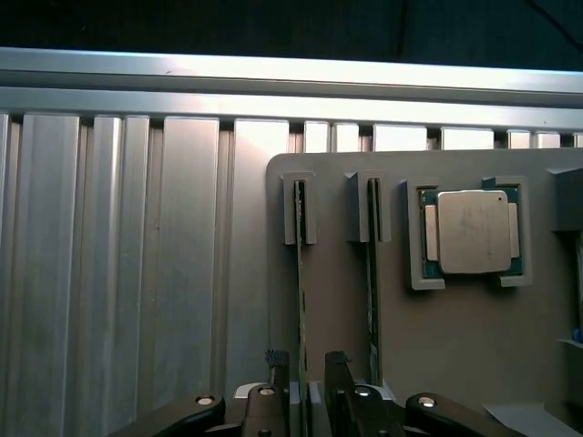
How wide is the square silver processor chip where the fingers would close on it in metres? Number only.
0.038
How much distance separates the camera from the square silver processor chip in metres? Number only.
0.184
